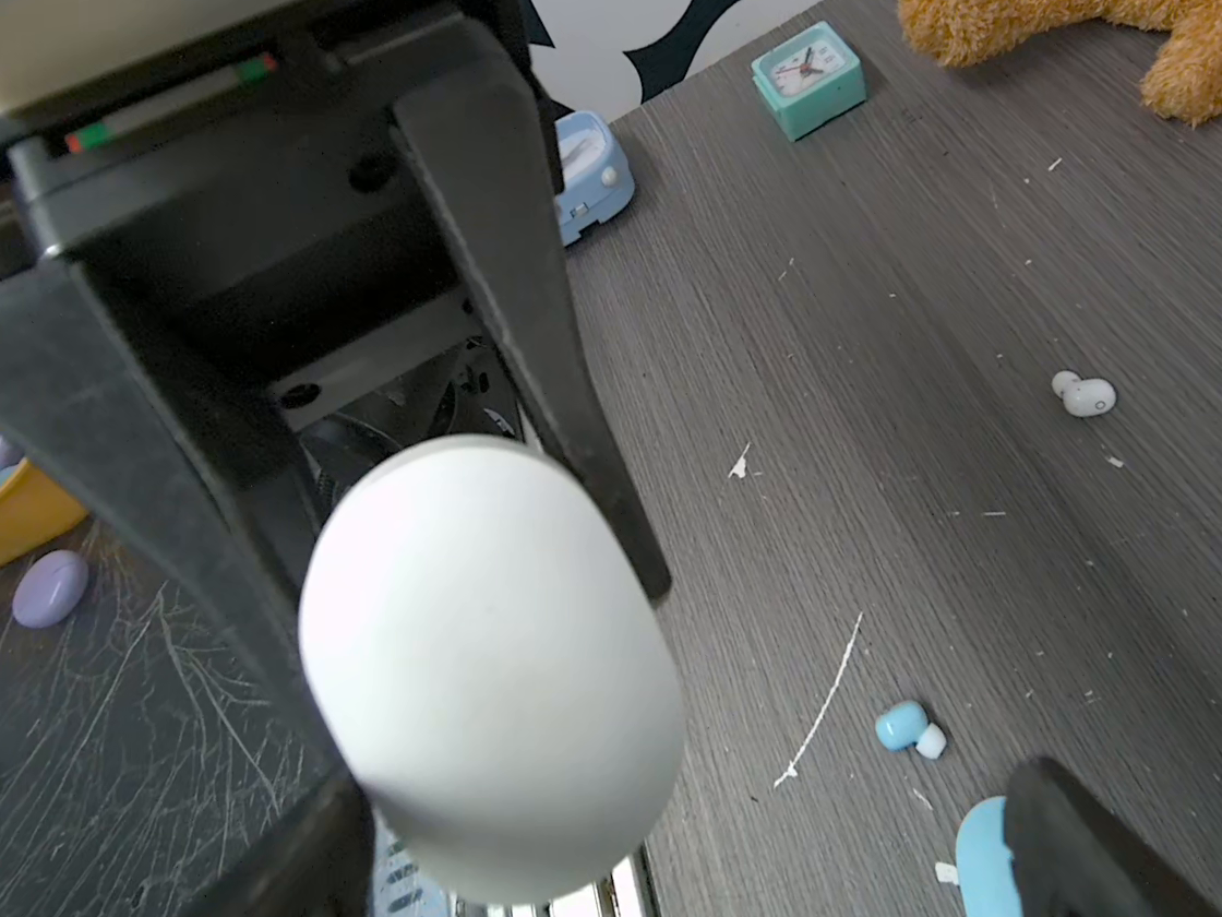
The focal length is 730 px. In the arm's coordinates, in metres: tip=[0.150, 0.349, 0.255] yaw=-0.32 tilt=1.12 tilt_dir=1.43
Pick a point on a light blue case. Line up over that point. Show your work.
Light blue case: at (982, 895)
Where the gripper would land: (908, 887)
Offset right in the image ~ 0.028 m
Offset up in the image ~ -0.004 m
Image right, in the arm's axes = (cos(yaw), sin(yaw)) = (cos(-0.32), sin(-0.32)) = (0.949, -0.315)
Image up, in the arm's axes = (-sin(yaw), cos(yaw)) = (0.315, 0.949)
Move = offset right * image right + offset up * image up = 0.028 * (0.949, -0.315) + (-0.004) * (0.315, 0.949) = (0.025, -0.013) m
New position = tip + move = (0.150, 0.349) + (0.025, -0.013) = (0.175, 0.336) m
Distance to move = sqrt(0.025**2 + (-0.013)**2) = 0.028 m
Lined up to begin with (within 0.02 m)? 0.028 >= 0.02, so no
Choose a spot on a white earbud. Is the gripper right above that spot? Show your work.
White earbud: at (1083, 393)
Where the gripper would land: (908, 887)
Offset right in the image ~ 0.112 m
Offset up in the image ~ 0.178 m
Image right, in the arm's axes = (cos(yaw), sin(yaw)) = (cos(-0.32), sin(-0.32)) = (0.949, -0.315)
Image up, in the arm's axes = (-sin(yaw), cos(yaw)) = (0.315, 0.949)
Move = offset right * image right + offset up * image up = 0.112 * (0.949, -0.315) + 0.178 * (0.315, 0.949) = (0.162, 0.134) m
New position = tip + move = (0.150, 0.349) + (0.162, 0.134) = (0.312, 0.483) m
Distance to move = sqrt(0.162**2 + 0.134**2) = 0.210 m
Lined up (within 0.02 m)? 0.210 >= 0.02, so no
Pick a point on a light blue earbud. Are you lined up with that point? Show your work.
Light blue earbud: at (900, 726)
Where the gripper would land: (908, 887)
Offset right in the image ~ 0.006 m
Offset up in the image ~ 0.051 m
Image right, in the arm's axes = (cos(yaw), sin(yaw)) = (cos(-0.32), sin(-0.32)) = (0.949, -0.315)
Image up, in the arm's axes = (-sin(yaw), cos(yaw)) = (0.315, 0.949)
Move = offset right * image right + offset up * image up = 0.006 * (0.949, -0.315) + 0.051 * (0.315, 0.949) = (0.022, 0.047) m
New position = tip + move = (0.150, 0.349) + (0.022, 0.047) = (0.172, 0.396) m
Distance to move = sqrt(0.022**2 + 0.047**2) = 0.052 m
Lined up (within 0.02 m)? 0.052 >= 0.02, so no
